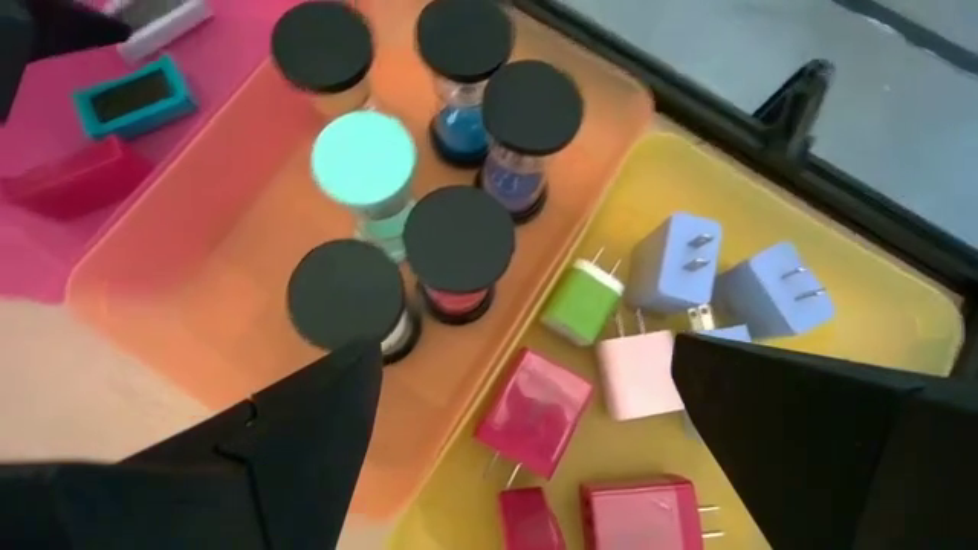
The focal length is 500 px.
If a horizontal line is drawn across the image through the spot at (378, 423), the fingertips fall above it.
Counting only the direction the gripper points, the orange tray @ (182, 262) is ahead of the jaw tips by 16.9 cm.
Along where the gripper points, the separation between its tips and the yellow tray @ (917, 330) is 14.2 cm.
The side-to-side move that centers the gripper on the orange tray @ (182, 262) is 18.4 cm left.
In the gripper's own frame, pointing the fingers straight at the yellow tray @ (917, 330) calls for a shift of 22.2 cm right and 6.6 cm down.
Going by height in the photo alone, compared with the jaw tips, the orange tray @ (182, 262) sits higher.
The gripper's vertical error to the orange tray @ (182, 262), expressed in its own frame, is 3.6 cm down.
